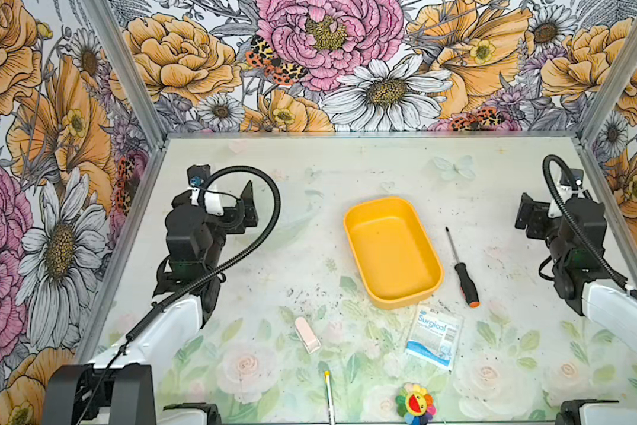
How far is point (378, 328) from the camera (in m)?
0.90
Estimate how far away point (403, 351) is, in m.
0.86
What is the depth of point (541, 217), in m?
0.81
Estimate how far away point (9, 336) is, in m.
0.74
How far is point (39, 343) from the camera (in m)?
0.81
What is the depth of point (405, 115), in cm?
123.9
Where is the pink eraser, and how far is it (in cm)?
(307, 336), 85.7 cm
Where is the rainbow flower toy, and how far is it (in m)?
(413, 402), 0.795 m
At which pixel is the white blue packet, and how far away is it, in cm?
(434, 336), 87.8 cm
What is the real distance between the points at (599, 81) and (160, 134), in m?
1.18
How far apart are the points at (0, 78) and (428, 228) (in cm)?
84.6
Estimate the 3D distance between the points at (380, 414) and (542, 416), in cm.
28.6
